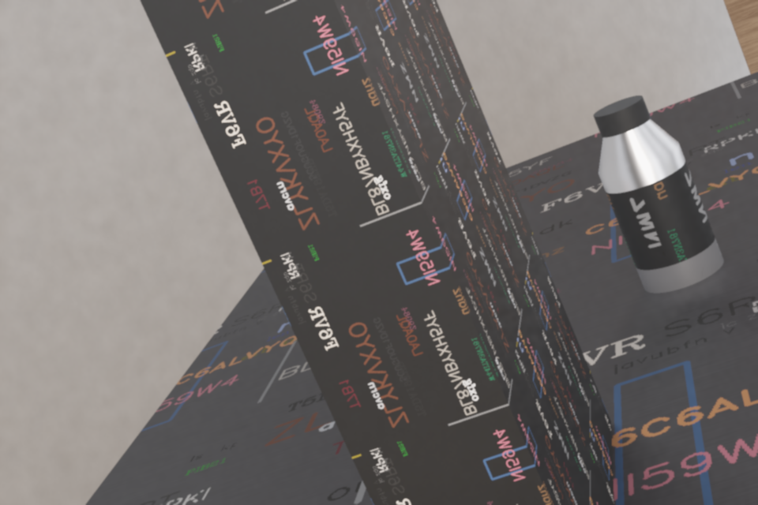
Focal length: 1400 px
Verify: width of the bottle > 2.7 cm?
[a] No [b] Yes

b

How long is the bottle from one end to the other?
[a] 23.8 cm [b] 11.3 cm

b

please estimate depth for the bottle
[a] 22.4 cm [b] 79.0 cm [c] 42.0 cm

b

